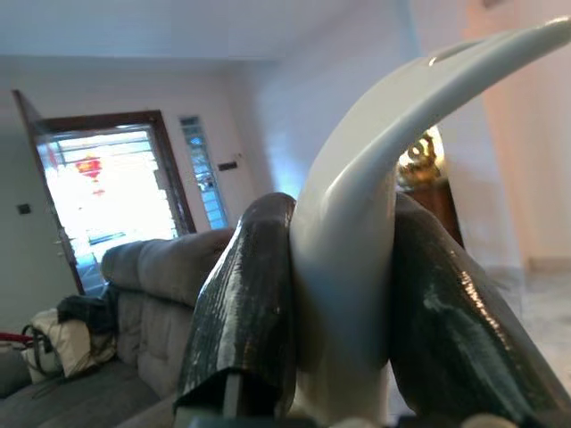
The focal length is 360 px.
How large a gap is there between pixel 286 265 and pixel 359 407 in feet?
0.12

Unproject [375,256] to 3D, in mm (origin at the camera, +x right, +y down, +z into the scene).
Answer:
(16, 8, 63)

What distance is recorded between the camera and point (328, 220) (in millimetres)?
61

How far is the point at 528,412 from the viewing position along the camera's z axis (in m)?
0.06

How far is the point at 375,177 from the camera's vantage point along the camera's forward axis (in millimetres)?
59

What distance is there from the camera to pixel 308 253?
0.06 meters

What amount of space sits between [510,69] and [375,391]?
7.0 centimetres

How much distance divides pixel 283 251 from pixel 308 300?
10mm

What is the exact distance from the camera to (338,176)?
61 mm

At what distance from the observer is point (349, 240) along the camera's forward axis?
0.06 metres

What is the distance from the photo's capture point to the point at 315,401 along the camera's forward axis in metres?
0.08

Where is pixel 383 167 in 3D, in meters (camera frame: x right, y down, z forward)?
(0.016, -0.007, 0.059)

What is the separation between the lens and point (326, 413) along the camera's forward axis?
77 millimetres
